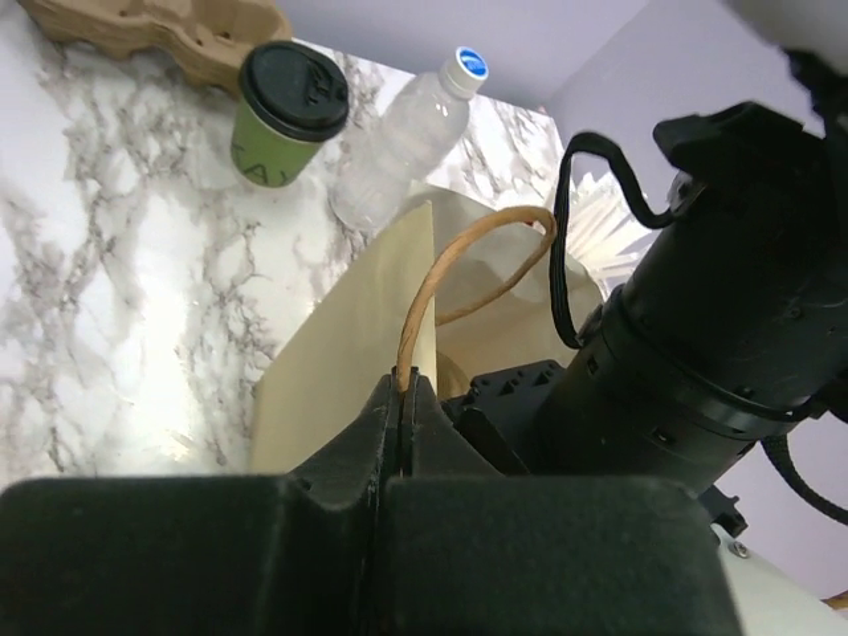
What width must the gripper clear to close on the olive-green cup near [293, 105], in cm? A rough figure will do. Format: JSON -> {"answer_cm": 8}
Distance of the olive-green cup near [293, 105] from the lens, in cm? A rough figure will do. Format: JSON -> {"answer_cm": 40}
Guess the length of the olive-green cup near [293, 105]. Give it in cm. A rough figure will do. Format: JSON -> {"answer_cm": 12}
